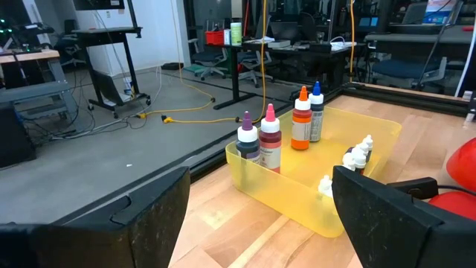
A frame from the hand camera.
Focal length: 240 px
Find a yellow tray and give the pixel. Write "missing" for anything that's not in the picture. -> (297, 205)
